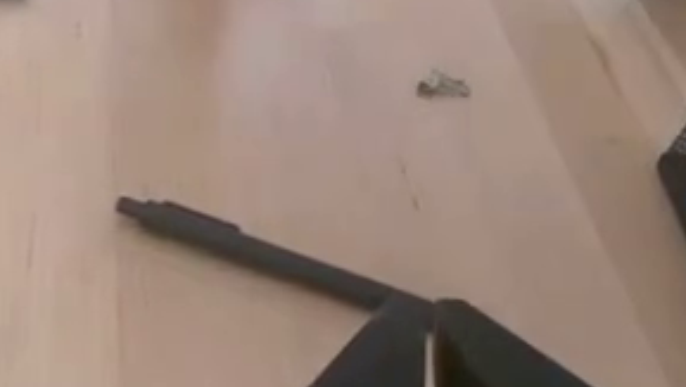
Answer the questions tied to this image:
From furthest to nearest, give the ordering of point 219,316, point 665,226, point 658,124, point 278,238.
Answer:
1. point 658,124
2. point 665,226
3. point 278,238
4. point 219,316

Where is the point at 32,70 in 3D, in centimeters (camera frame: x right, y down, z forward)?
(-12.4, -4.9, 30.9)

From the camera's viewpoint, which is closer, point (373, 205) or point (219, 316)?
point (219, 316)

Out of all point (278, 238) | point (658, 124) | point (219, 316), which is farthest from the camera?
point (658, 124)

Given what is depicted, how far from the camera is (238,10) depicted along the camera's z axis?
0.359 m

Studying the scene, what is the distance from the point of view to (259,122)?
315 millimetres

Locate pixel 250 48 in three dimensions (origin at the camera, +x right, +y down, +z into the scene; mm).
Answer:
(-41, -64, 344)

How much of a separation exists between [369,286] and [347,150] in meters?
0.068

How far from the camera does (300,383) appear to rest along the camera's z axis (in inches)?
9.62

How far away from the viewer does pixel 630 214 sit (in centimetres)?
32.2

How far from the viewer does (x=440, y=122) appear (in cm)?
33.6

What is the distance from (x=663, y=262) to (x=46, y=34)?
27.0 cm

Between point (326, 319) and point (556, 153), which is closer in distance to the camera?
point (326, 319)

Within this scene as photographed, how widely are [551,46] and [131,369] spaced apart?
0.261m

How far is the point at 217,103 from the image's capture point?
317 millimetres

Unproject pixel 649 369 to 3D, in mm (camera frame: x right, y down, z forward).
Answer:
(110, 63, 273)

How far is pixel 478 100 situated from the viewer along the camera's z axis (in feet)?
1.149

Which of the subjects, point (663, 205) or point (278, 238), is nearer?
point (278, 238)

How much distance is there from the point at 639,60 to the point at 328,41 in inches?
6.43

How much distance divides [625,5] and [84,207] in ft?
1.018

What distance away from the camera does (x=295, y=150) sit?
309 millimetres

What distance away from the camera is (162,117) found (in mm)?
307

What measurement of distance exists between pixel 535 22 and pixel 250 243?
0.697 feet
